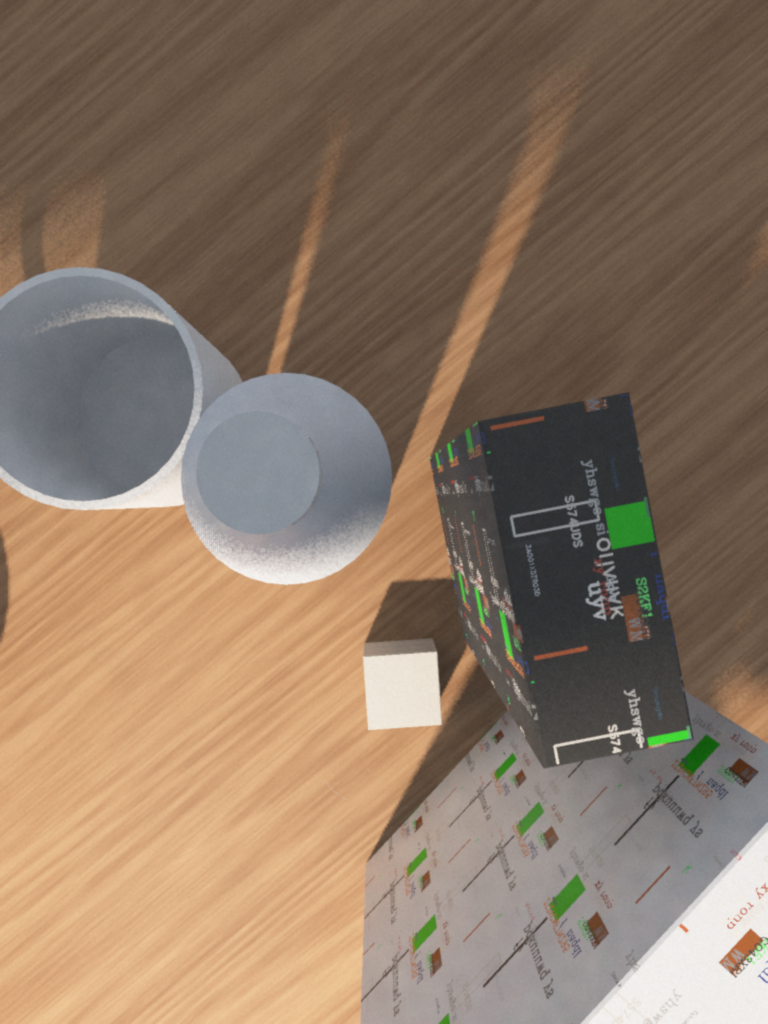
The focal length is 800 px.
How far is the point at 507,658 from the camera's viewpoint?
0.236 m

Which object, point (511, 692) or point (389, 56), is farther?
point (389, 56)

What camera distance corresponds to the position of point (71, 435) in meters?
0.377

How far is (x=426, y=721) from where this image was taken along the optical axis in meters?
0.363

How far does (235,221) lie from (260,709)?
24.1 cm

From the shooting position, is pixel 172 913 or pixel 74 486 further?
pixel 172 913

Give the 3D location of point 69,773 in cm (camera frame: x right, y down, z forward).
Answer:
(-15.6, 13.0, 39.6)

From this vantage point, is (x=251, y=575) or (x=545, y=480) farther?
(x=251, y=575)

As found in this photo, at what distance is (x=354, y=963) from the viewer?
1.307 feet

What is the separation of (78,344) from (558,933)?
29.8 centimetres

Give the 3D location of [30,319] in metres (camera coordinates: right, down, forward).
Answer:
(-0.136, -0.074, 0.306)

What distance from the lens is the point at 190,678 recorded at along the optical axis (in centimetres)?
39.5

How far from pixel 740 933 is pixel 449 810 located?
0.603 feet

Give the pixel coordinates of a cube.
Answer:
(402,684)

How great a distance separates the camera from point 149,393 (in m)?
0.389

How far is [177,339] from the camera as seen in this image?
0.388 metres

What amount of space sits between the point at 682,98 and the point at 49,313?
316 millimetres

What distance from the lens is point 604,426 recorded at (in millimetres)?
203
